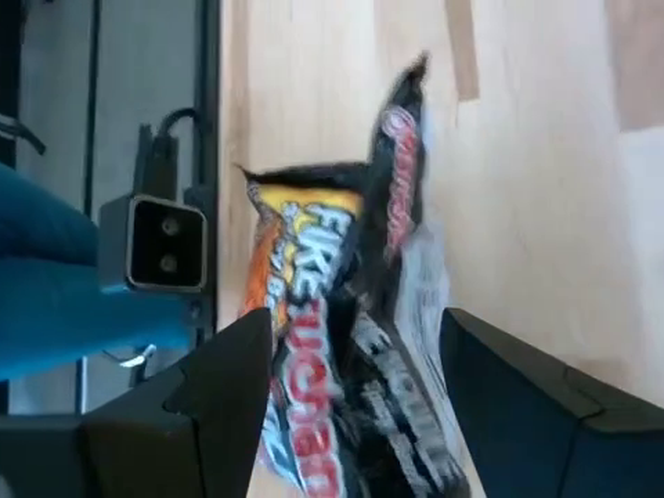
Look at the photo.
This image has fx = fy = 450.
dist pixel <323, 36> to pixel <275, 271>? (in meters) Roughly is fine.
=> Roughly 0.13 m.
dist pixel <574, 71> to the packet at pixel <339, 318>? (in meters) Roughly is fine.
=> Roughly 0.13 m.
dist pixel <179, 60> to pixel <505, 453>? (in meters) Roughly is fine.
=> Roughly 1.67 m.
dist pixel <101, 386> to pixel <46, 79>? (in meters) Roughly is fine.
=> Roughly 1.43 m.
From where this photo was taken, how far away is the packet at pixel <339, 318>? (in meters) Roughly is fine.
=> That's 0.12 m.
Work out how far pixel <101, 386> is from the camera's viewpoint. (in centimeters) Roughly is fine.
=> Depth: 154 cm.
